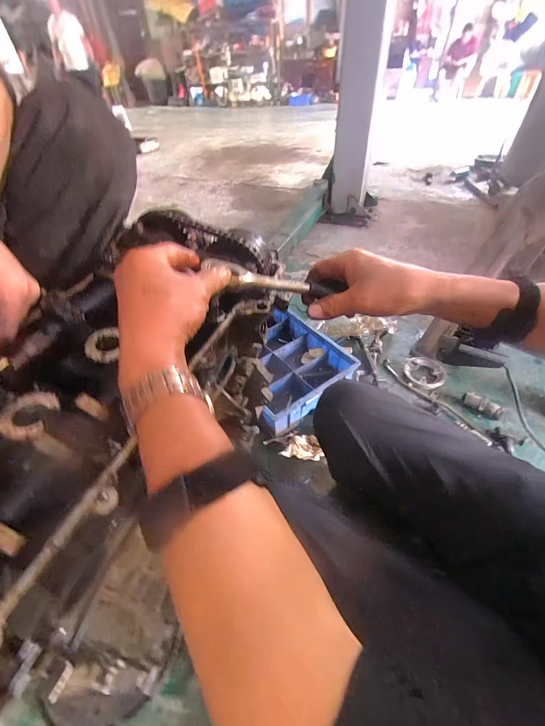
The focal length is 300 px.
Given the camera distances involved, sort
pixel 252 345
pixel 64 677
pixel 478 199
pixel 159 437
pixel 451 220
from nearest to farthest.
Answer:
1. pixel 159 437
2. pixel 64 677
3. pixel 252 345
4. pixel 451 220
5. pixel 478 199

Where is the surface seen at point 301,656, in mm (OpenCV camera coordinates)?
(12, 119, 121)

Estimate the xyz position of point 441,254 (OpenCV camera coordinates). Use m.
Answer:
(0.674, -0.433, 1.180)

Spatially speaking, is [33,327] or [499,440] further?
[499,440]

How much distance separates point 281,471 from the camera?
0.719 meters

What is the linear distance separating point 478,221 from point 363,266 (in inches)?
71.63

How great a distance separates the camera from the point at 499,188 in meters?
2.010

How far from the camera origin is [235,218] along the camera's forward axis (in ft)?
6.512

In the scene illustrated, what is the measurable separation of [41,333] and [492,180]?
2.727 metres

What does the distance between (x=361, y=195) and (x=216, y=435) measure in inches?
81.83

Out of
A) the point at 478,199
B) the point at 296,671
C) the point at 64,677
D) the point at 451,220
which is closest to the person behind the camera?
the point at 296,671

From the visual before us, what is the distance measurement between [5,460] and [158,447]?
14.1 cm

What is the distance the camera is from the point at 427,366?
0.930m

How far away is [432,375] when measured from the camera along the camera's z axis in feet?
2.990

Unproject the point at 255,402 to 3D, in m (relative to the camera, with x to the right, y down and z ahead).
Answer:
(-0.050, 0.116, 0.863)

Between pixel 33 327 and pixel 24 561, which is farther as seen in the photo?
pixel 33 327

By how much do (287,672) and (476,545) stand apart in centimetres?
30.3

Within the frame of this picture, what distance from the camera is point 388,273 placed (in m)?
0.284

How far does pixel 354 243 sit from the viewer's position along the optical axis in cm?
177.1

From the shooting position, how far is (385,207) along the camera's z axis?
186.1 centimetres

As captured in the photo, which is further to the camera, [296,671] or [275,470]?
[275,470]

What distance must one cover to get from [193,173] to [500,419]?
2.686m

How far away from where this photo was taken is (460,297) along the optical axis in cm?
28.1
